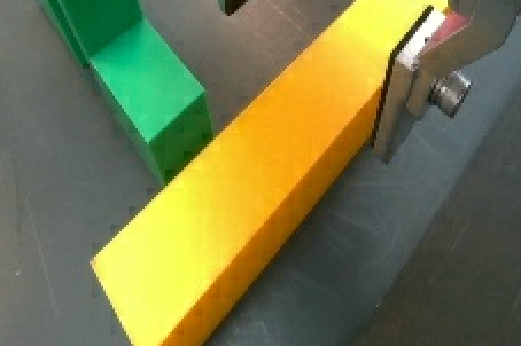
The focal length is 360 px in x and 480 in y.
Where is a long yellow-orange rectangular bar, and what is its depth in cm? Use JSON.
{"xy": [177, 269], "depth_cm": 13.1}
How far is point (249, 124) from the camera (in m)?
0.159
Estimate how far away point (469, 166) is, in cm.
18.0
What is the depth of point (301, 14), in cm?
24.3
